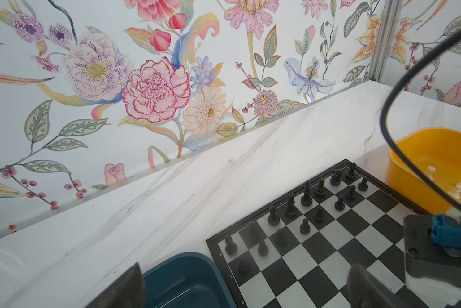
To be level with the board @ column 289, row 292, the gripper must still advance 0.106 m.
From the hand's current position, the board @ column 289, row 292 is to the right.
